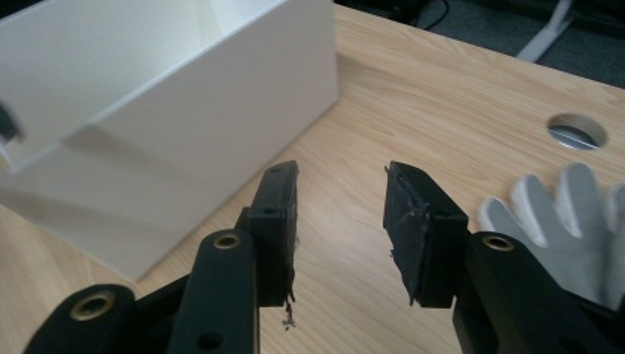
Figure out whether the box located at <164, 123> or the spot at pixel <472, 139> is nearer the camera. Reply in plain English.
The nearer one is the box located at <164, 123>.
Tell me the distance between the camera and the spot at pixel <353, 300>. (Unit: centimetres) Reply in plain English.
25.0 cm or so.
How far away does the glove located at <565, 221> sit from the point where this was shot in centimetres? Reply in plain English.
About 24.1 cm from the camera.
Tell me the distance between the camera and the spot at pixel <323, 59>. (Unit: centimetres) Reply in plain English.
The depth is 31.9 cm.
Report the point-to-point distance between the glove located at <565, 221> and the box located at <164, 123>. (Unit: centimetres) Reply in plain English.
Around 29.5 cm, point to point.
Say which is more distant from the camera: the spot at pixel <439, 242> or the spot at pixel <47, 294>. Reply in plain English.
The more distant is the spot at pixel <47, 294>.
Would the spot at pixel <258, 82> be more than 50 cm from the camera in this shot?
No
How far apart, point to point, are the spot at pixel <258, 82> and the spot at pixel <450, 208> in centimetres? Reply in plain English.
roughly 22.4 cm
